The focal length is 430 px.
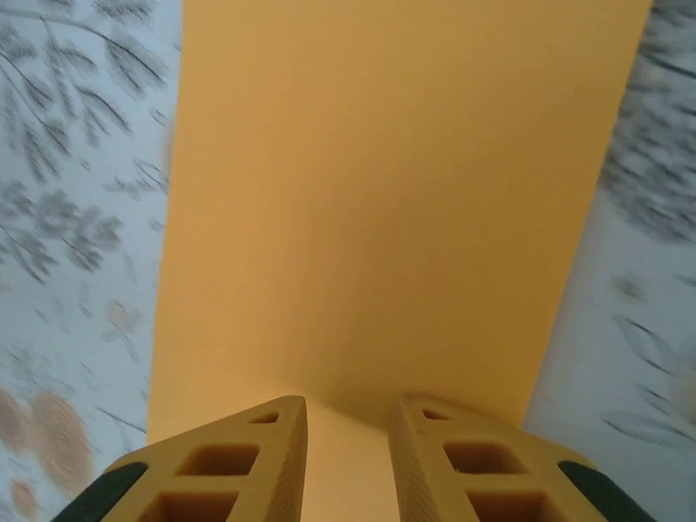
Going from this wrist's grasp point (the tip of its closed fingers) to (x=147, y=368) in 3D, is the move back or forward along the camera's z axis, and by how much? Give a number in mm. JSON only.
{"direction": "forward", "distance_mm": 42}

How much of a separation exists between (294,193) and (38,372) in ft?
0.49

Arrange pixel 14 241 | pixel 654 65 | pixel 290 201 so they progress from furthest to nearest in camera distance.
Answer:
1. pixel 14 241
2. pixel 290 201
3. pixel 654 65

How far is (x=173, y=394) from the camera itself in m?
0.13

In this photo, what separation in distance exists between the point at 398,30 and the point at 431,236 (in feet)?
0.13

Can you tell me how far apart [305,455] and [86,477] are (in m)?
0.13

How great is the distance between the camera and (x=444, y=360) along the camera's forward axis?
85 mm

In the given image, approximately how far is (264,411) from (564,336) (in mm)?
57

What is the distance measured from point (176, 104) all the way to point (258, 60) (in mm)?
29

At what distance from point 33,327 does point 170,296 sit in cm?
8.6

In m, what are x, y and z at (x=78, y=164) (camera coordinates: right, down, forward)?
(-0.086, -0.031, 0.136)

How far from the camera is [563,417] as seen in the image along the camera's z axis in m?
0.08

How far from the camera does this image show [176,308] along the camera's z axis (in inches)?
4.84

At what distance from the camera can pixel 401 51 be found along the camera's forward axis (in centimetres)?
8.0

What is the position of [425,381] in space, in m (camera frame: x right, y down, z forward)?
(0.016, 0.025, 0.088)

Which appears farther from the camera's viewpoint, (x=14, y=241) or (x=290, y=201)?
(x=14, y=241)

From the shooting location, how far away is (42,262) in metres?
0.16

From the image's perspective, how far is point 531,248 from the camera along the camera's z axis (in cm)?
7.5

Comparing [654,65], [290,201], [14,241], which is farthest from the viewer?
[14,241]

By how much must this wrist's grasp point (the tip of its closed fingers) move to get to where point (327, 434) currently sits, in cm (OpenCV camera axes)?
(-0.6, 0.8, 0.9)

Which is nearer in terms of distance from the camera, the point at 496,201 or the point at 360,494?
the point at 496,201

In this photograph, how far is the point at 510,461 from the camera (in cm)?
6.8

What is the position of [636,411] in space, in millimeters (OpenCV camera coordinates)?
(49, 26, 72)

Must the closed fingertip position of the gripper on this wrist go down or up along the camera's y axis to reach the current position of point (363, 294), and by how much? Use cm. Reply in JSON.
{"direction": "up", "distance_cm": 2.7}

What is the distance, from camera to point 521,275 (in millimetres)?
76

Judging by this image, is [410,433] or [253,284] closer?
[410,433]

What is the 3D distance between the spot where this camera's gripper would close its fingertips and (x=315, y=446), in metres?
0.02
